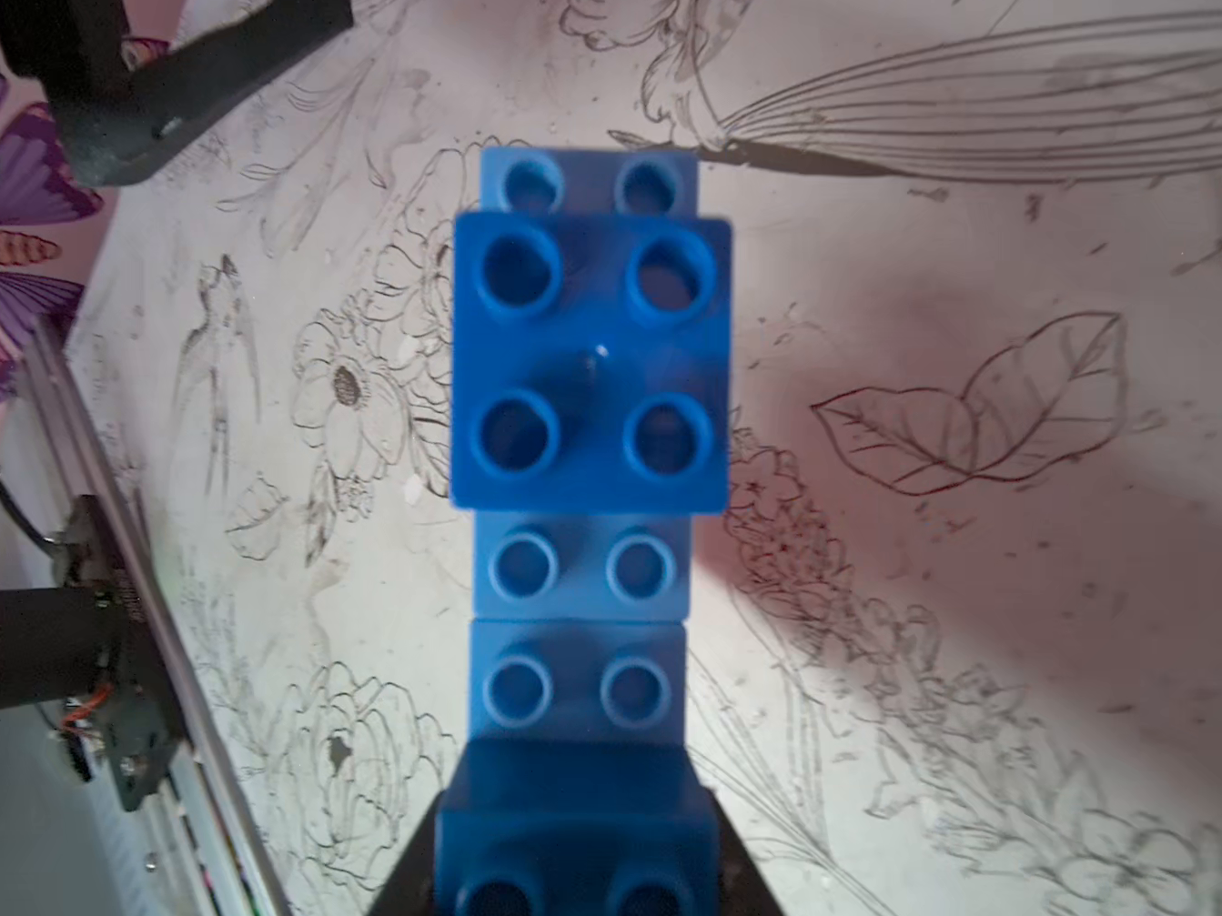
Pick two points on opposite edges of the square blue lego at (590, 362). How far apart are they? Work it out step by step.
Real span ≈ 3.3 cm
Opposite edges: (453, 360), (728, 365)
Apparent span = √((728 - 453)² + (365 - 360)²) = 275 px
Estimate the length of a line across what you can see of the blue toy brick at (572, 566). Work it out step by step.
Real span ≈ 2.9 cm
Opposite edges: (474, 565), (689, 569)
Apparent span = √((689 - 474)² + (569 - 565)²) = 215 px
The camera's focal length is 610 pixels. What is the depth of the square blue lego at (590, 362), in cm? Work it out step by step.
Distance = focal length · real span / apparent span = 610 · 3.3 / 275 = 7.3 cm
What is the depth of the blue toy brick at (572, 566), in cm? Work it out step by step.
Distance = focal length · real span / apparent span = 610 · 2.9 / 215 = 8.2 cm
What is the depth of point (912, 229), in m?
0.159
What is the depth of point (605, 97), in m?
0.217
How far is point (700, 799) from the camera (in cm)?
7.1
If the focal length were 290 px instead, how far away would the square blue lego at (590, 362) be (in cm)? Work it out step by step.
Distance = focal length · real span / apparent span = 290 · 3.3 / 275 = 3.5 cm
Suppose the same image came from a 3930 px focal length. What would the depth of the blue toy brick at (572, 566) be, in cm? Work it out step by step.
Distance = focal length · real span / apparent span = 3930 · 2.9 / 215 = 53.0 cm
